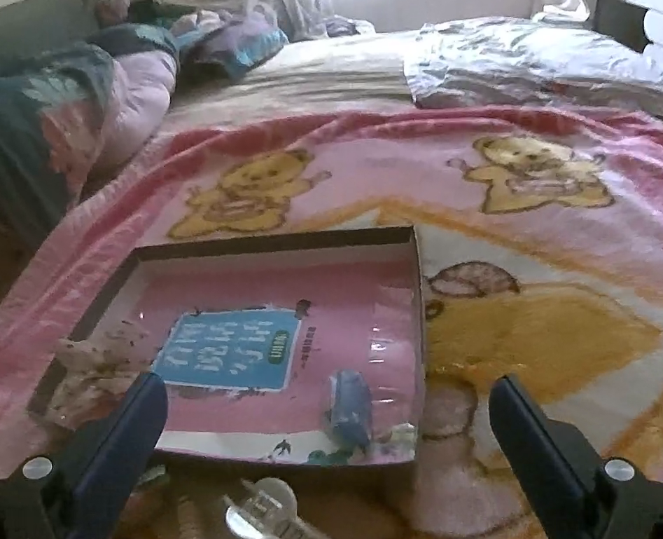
In camera coordinates, the spot at <430, 232> has a depth of 43.2 centimetres.
From the viewpoint, the spot at <472, 123> is farther than the spot at <300, 317> by approximately 24.0 centimetres.
For the spot at <638, 225> versus the spot at <30, 301>, the deeper object is the spot at <30, 301>.
The spot at <53, 136> lies at roughly 52.1 centimetres from the camera.
The spot at <512, 352> lies at roughly 29.7 centimetres from the camera.
